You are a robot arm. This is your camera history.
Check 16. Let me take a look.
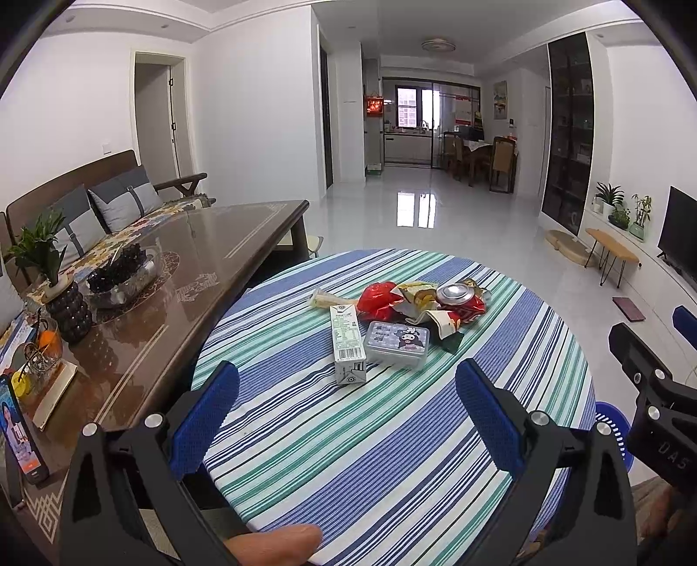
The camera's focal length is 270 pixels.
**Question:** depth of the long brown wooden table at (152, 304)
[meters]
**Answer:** 0.461 m.

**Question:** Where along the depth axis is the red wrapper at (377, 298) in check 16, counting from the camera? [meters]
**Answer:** 0.443 m.

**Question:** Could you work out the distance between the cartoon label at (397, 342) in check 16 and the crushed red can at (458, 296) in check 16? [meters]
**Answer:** 0.134 m.

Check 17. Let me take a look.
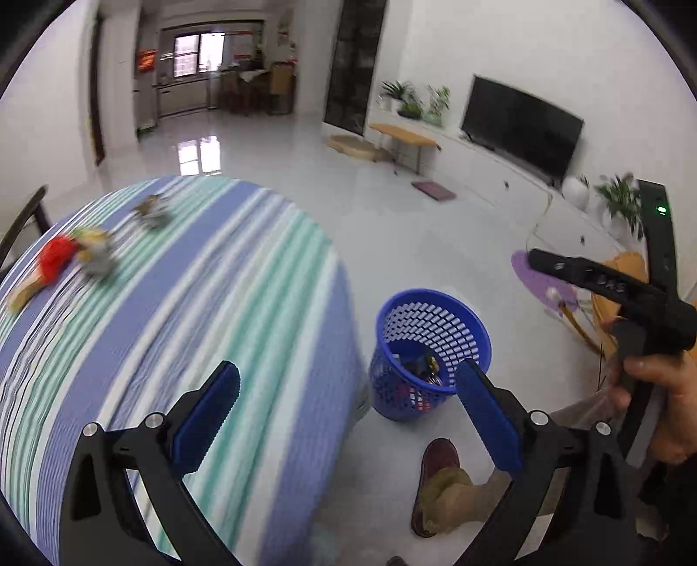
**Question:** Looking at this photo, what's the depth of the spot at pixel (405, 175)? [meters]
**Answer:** 1.840 m.

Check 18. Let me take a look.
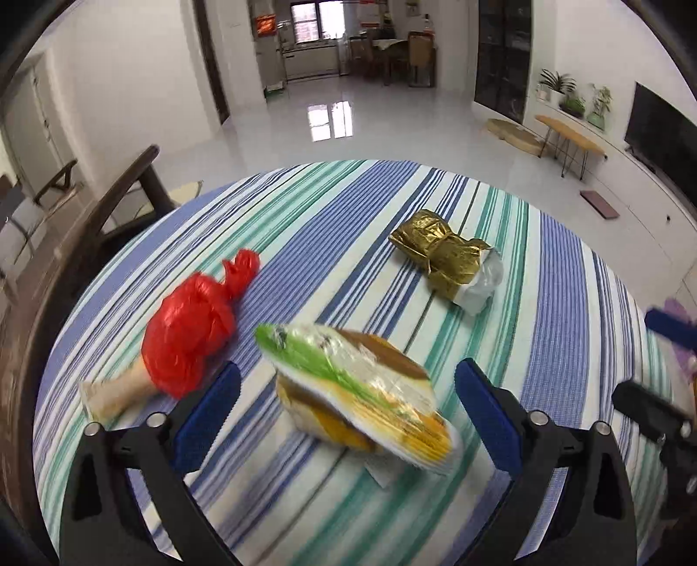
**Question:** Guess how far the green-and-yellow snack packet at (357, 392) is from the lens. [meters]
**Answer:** 0.079 m.

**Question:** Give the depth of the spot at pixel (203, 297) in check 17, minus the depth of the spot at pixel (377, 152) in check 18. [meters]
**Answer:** -1.161 m.

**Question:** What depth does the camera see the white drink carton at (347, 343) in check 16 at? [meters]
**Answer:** 0.363 m.

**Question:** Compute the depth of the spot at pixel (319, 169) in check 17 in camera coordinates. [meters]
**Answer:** 1.721 m.

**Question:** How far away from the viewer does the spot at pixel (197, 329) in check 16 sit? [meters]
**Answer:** 0.405 m.

